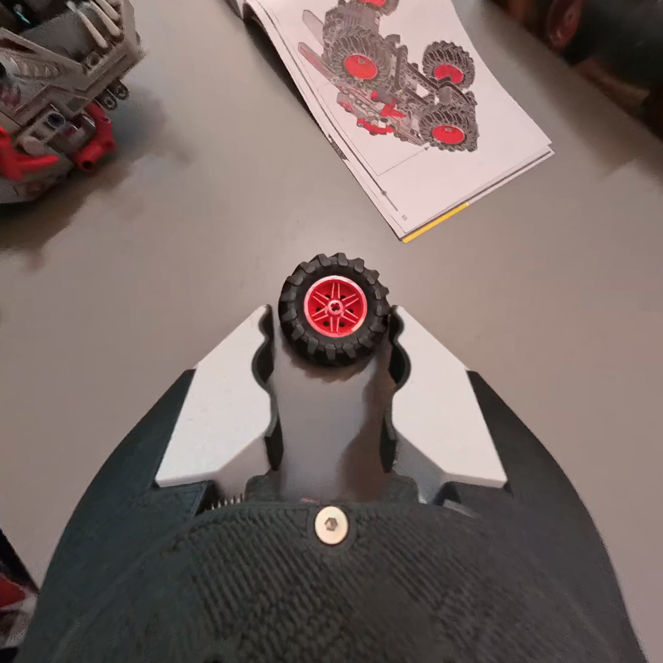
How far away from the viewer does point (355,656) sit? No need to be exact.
about 4 cm
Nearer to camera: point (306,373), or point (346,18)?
point (306,373)
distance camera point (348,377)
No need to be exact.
about 15 cm
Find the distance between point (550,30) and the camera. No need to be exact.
about 19 cm
